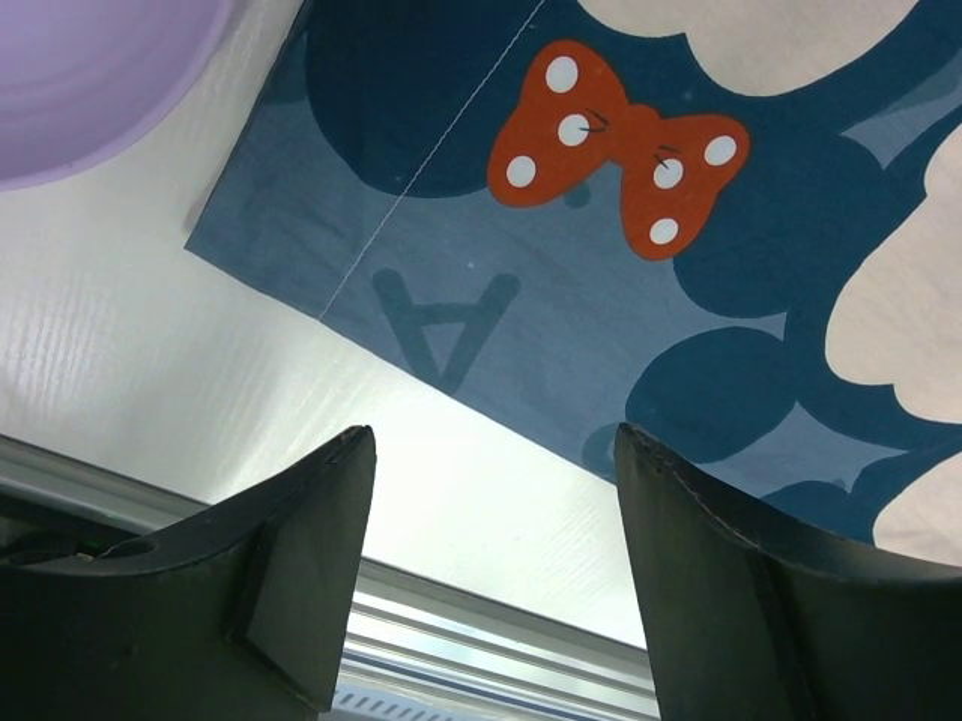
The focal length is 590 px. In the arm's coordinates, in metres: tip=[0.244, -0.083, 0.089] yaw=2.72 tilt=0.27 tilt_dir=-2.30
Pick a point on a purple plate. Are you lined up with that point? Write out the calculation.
Purple plate: pixel (95, 71)
Going straight down, the gripper lands at: (476, 294)
Gap right in the picture ≈ -0.103 m
Gap up in the picture ≈ 0.076 m
Picture right, in the arm's axes = (cos(yaw), sin(yaw)) = (cos(2.72), sin(2.72)) = (-0.912, 0.409)
Picture up, in the arm's axes = (-sin(yaw), cos(yaw)) = (-0.409, -0.912)
Move = gap right * picture right + gap up * picture up = -0.103 * (-0.912, 0.409) + 0.076 * (-0.409, -0.912) = (0.063, -0.111) m
Target = tip + move = (0.244, -0.083) + (0.063, -0.111) = (0.307, -0.194) m
Length of the move = sqrt(0.063^2 + (-0.111)^2) = 0.128 m
Lined up (within 0.02 m)? 0.128 >= 0.02, so no
